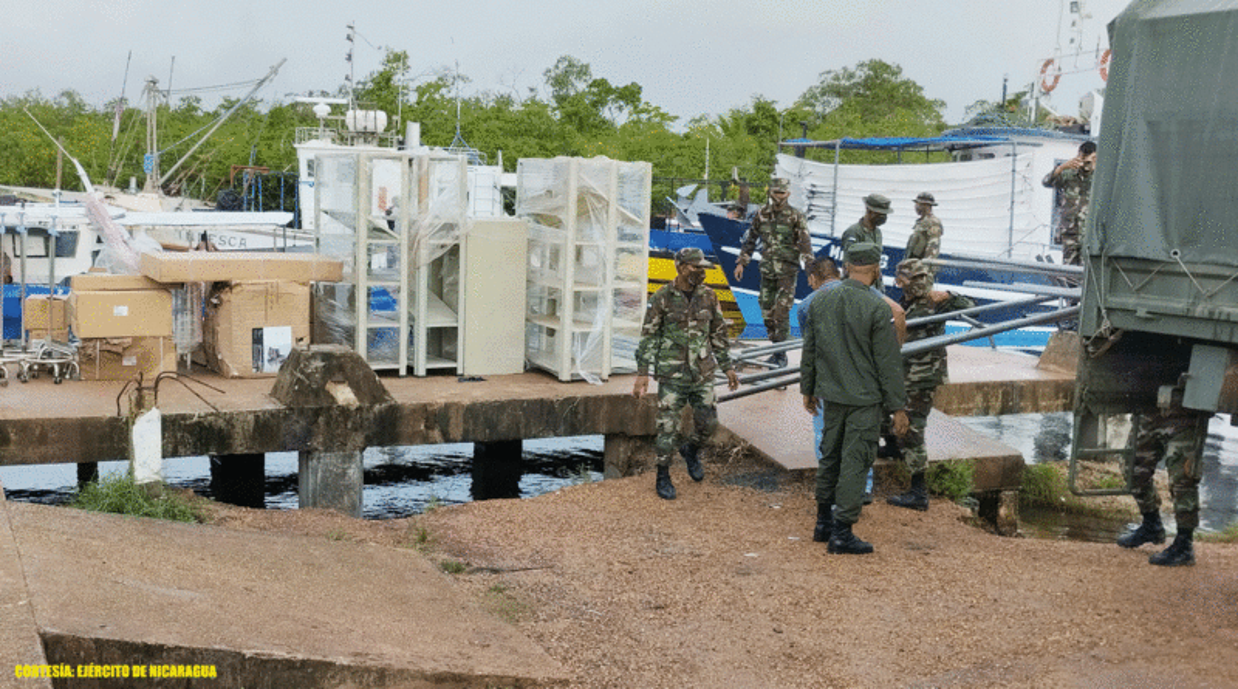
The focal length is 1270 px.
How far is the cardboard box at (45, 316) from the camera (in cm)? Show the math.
Opposite edges: (22, 314), (68, 314)
Physical span ≈ 36.4 cm
Span in pixels = 68 - 22 = 46 px
Depth = focal length × physical span / span in pixels = 1270 × 36.4 / 46 = 1005.0 cm
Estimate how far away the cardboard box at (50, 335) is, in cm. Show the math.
Opposite edges: (27, 337), (69, 336)
Physical span ≈ 32.9 cm
Span in pixels = √((69 - 27)² + (337 - 336)²) = 42 px
Depth = focal length × physical span / span in pixels = 1270 × 32.9 / 42 = 994.8 cm
